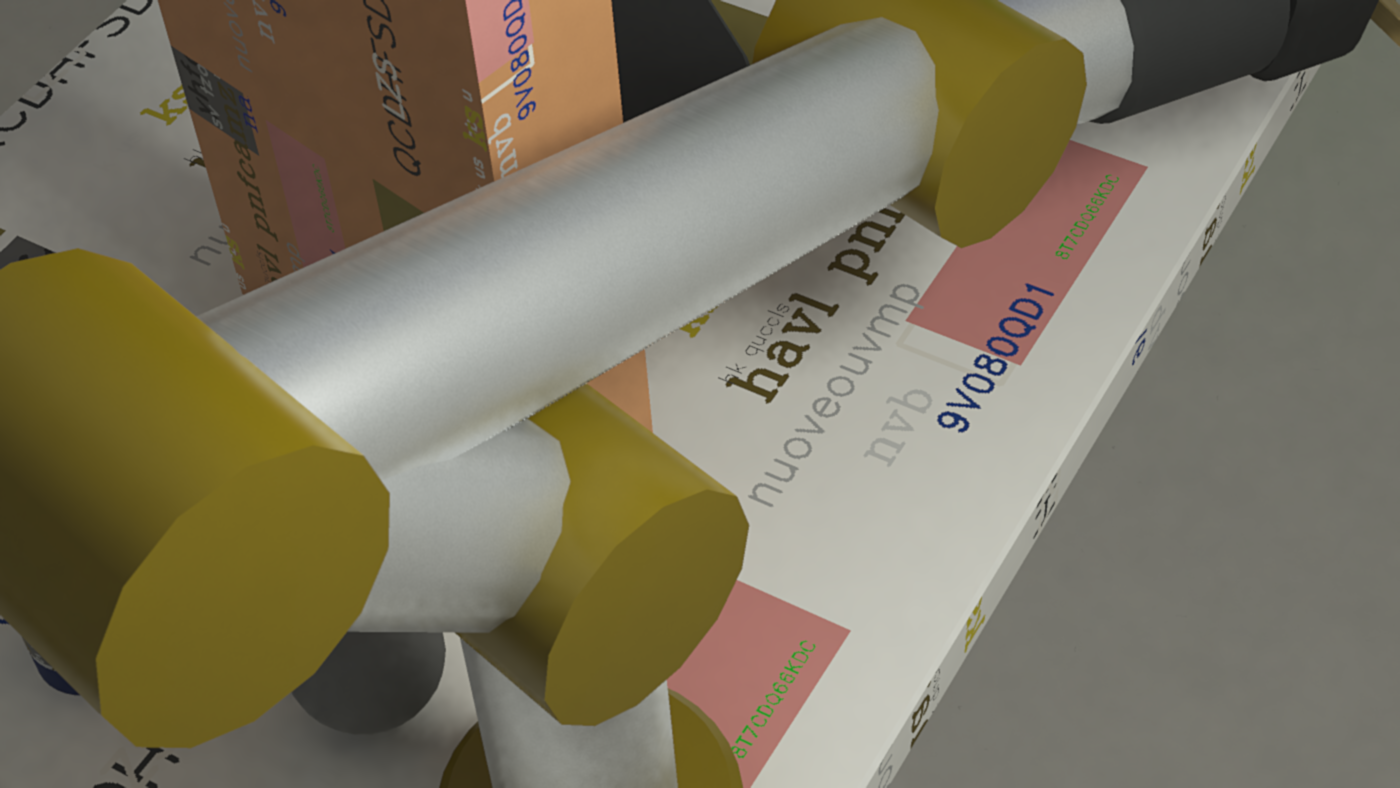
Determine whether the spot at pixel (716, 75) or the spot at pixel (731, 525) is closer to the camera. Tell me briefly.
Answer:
The nearer one is the spot at pixel (731, 525).
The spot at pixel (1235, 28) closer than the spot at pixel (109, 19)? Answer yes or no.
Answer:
yes
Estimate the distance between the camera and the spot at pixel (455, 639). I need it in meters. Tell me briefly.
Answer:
0.850 m, roughly.
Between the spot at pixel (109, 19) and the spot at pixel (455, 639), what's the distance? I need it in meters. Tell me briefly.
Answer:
The distance is about 0.401 m.
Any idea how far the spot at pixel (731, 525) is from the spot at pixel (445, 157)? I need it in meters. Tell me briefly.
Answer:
Straight line: 0.168 m.
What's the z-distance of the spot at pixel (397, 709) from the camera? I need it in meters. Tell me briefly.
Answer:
It's 0.797 m away.
